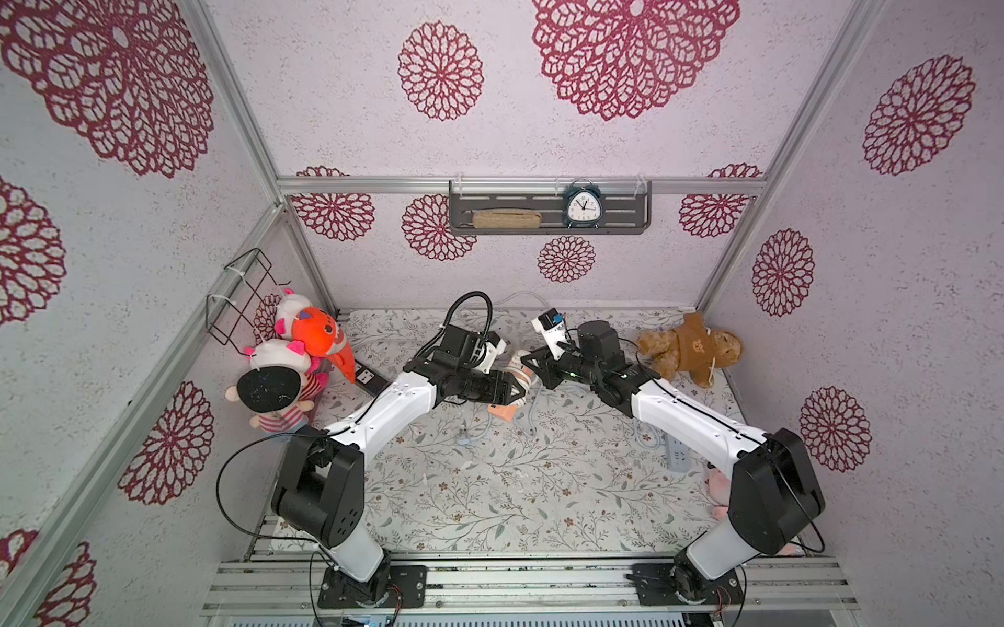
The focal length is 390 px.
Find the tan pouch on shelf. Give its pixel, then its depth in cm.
(481, 219), 89.7 cm
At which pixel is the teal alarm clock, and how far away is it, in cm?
(582, 211), 91.7 cm
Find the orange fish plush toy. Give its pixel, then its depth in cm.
(321, 336), 90.8 cm
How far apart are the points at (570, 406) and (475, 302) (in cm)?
47.0
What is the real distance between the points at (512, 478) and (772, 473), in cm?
55.6
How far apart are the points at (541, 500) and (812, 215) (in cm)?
86.0
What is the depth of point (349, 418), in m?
0.512
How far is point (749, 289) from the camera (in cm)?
105.8
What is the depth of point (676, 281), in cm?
121.7
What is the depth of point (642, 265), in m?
1.165
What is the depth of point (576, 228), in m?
0.930
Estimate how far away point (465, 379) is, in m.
0.730
